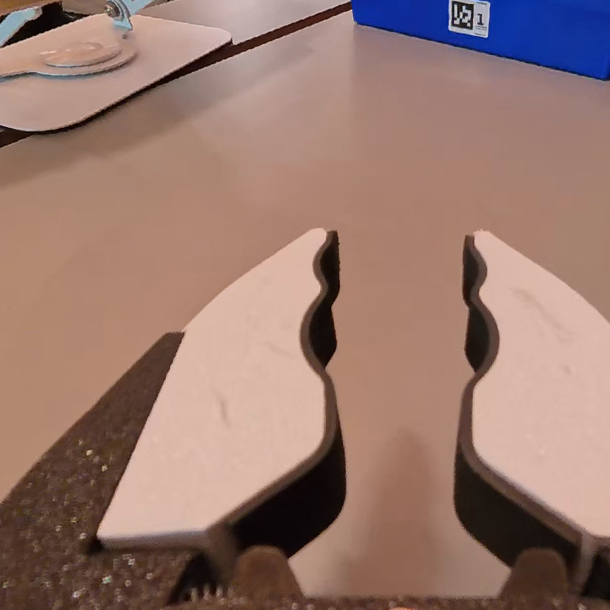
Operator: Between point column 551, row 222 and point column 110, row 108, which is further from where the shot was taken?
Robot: Looks like point column 110, row 108.
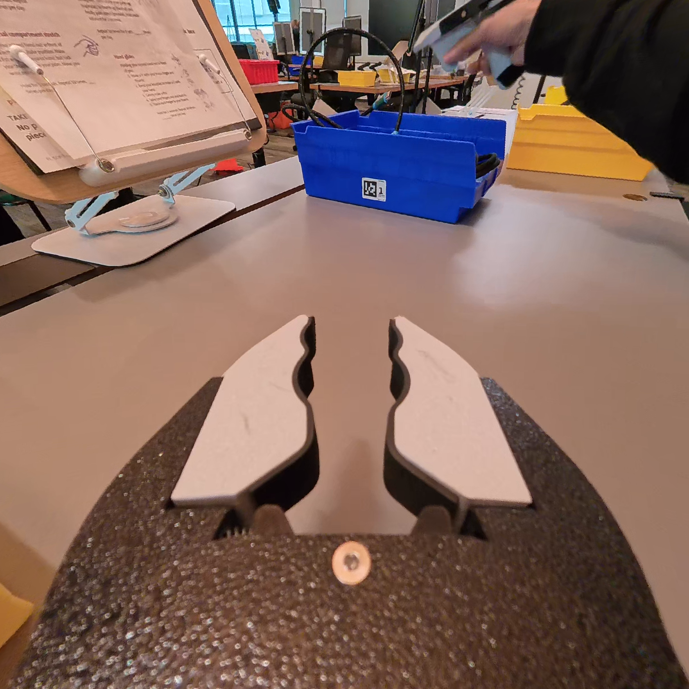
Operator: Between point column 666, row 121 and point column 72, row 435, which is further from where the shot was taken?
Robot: Looks like point column 666, row 121.
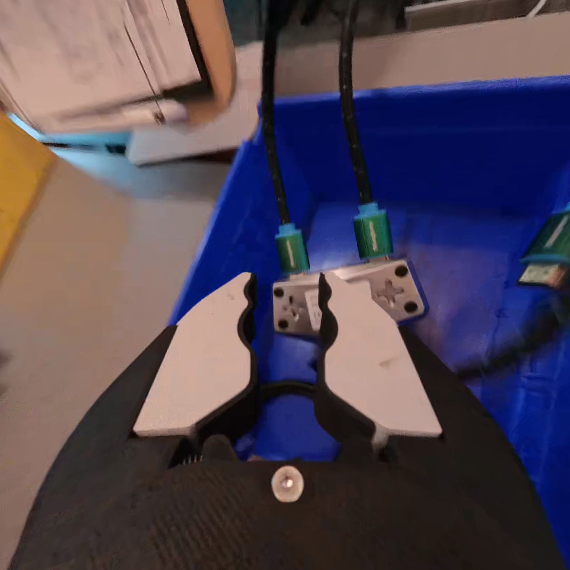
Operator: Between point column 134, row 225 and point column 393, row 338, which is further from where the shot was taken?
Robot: Looks like point column 134, row 225.
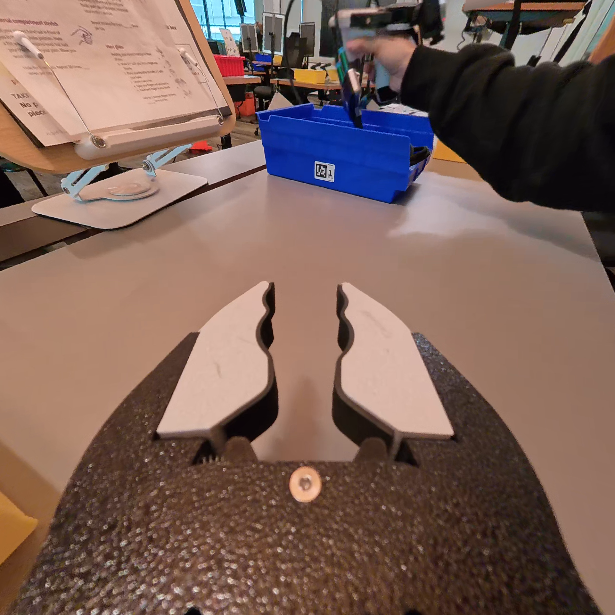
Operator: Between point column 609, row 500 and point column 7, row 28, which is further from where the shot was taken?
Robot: Looks like point column 7, row 28.
